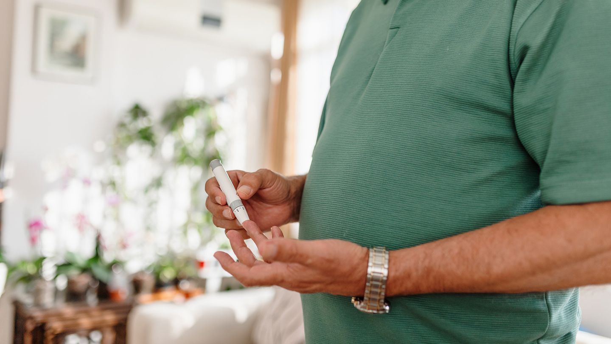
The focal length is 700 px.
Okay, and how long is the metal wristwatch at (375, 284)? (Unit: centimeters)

around 7.7 centimetres

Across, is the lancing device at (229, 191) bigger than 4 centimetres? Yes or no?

no

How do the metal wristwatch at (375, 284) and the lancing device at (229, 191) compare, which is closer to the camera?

The metal wristwatch.

